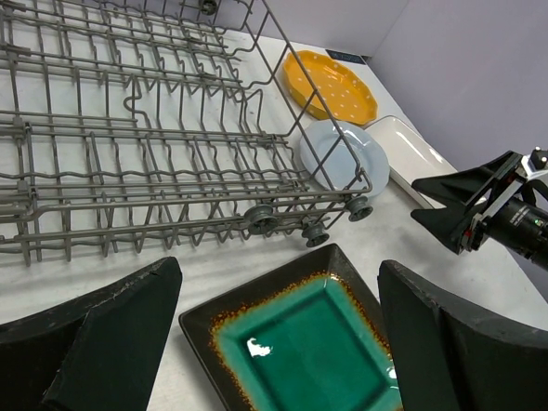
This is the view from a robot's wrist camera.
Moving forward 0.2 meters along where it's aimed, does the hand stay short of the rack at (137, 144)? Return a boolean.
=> True
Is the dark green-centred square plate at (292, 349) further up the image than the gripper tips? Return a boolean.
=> False.
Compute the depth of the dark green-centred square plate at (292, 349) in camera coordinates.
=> 0.355 meters.
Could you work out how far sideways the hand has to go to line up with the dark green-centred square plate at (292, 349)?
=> Right 0.007 meters.
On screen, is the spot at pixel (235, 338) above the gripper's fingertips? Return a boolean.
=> False.
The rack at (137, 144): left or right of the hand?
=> Left.
